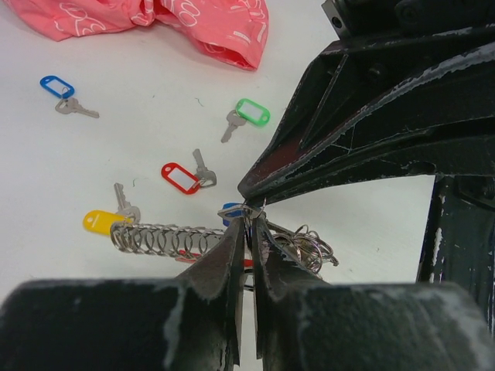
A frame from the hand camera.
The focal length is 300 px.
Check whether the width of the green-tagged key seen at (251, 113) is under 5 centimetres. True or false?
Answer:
True.
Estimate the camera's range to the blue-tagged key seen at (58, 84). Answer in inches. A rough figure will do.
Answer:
15 inches.
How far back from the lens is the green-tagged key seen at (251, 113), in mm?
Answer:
374 millimetres.
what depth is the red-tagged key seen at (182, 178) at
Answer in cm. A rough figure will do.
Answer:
33 centimetres.
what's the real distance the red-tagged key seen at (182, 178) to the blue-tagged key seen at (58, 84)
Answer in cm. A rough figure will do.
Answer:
21 centimetres.
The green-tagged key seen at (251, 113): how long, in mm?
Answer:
47 millimetres.
